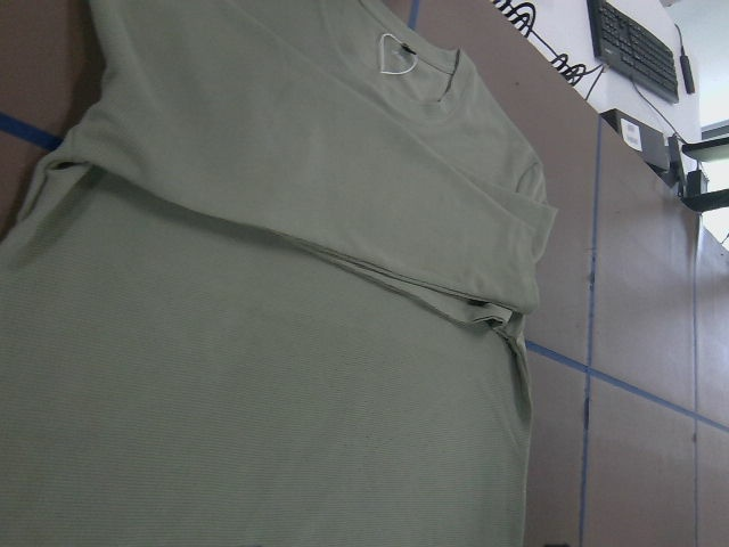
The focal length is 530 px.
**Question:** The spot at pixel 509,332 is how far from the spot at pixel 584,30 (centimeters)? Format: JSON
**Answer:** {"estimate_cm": 79.4}

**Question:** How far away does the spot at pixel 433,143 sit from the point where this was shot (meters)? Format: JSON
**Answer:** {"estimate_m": 0.542}

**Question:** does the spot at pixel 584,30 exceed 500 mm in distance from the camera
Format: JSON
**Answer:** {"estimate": true}

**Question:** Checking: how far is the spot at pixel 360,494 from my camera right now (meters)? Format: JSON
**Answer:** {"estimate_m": 0.429}

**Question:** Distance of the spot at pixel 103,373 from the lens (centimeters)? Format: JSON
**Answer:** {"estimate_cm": 31.2}

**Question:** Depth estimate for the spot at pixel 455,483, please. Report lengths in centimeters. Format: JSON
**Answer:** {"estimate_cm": 50.5}

